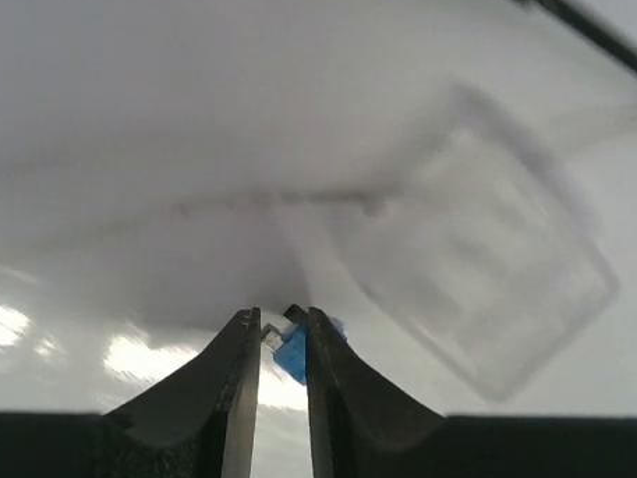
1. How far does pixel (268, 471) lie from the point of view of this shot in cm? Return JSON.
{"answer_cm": 16.9}
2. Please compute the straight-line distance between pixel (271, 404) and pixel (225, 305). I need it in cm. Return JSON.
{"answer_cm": 3.6}
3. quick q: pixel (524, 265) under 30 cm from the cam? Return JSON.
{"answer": true}
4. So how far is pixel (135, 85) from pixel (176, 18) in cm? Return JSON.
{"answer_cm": 1.8}
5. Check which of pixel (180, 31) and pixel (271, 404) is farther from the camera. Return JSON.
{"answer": "pixel (271, 404)"}
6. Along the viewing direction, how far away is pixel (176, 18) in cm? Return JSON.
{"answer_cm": 12.2}
